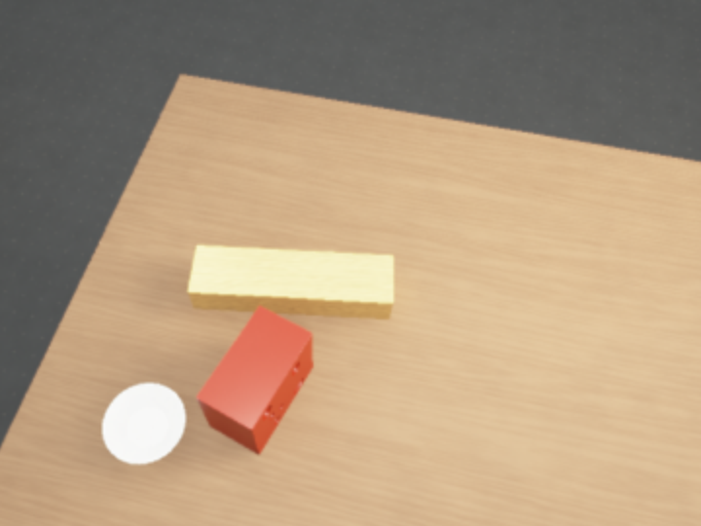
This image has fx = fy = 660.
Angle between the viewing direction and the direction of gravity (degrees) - 31 degrees
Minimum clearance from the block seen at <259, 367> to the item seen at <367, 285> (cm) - 3.7 cm
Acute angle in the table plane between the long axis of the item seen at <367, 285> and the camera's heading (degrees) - 88 degrees
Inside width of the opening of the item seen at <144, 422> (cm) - 8.1 cm
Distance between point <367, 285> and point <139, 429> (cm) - 29.6 cm
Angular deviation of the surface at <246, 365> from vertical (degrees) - 90 degrees
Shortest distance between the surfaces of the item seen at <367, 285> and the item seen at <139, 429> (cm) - 10.7 cm
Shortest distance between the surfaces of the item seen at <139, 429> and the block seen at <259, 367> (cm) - 2.3 cm
